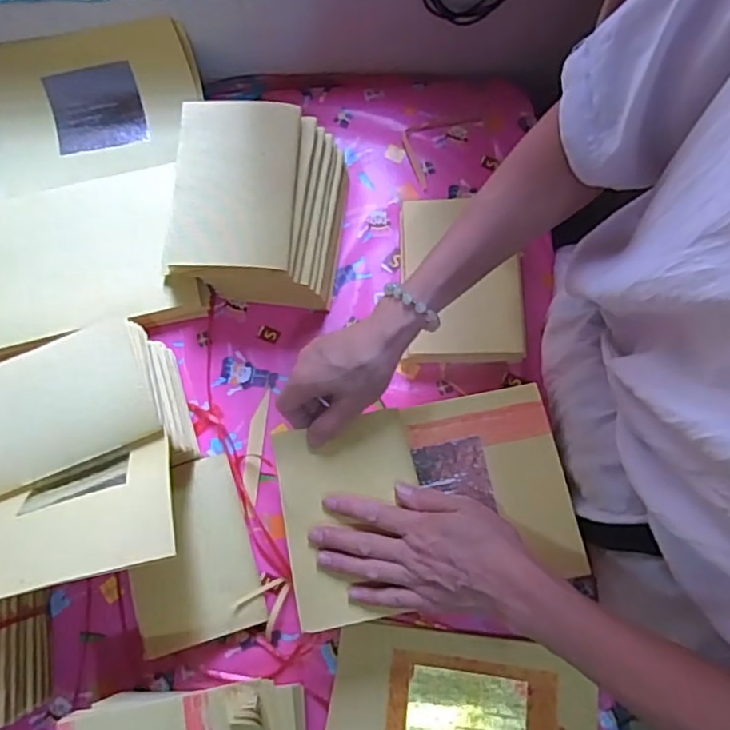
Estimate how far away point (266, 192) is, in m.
0.55
